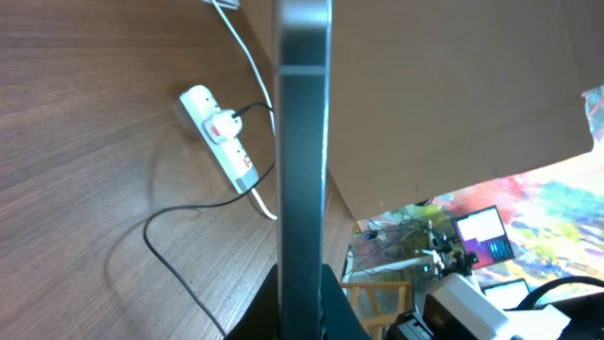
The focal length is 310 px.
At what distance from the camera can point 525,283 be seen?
2.438m

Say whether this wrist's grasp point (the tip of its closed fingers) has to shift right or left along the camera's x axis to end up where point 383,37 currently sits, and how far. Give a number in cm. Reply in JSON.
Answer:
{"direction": "right", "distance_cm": 20.5}

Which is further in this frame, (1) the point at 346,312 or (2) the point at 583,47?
(2) the point at 583,47

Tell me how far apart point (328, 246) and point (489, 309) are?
65.3 centimetres

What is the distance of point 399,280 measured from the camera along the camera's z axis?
6.882ft

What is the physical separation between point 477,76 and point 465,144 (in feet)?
0.593

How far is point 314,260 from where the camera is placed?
0.062 m

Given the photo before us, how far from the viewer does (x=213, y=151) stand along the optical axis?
0.545 metres

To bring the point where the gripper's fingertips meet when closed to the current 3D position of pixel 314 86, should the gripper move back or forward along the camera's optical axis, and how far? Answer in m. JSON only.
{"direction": "back", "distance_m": 0.043}

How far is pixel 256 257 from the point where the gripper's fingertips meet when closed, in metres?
0.480

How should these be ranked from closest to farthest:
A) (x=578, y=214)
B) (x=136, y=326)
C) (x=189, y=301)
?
1. (x=136, y=326)
2. (x=189, y=301)
3. (x=578, y=214)

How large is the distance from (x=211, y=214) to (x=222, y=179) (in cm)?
7.4

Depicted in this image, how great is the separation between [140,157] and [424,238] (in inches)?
91.67

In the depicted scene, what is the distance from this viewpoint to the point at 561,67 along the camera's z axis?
2.338ft

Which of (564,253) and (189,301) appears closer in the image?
(189,301)

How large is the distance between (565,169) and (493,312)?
105.43 inches

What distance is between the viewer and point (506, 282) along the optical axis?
8.134 ft

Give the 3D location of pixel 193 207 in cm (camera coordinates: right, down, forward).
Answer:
(-16.7, 5.6, 47.0)

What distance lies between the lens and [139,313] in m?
0.349

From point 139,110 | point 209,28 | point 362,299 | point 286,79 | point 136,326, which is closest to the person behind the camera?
point 286,79

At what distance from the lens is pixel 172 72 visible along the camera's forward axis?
1.723 feet

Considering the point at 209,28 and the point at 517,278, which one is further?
the point at 517,278

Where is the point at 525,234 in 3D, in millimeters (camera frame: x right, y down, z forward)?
(1769, 508, 2407)

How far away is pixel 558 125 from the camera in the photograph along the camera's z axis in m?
0.761

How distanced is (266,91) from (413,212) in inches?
81.72

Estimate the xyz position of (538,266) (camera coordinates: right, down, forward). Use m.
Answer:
(1.921, 0.782, 2.465)

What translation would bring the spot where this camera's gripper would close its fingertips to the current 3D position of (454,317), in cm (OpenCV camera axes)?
(8.7, 5.0, 7.7)
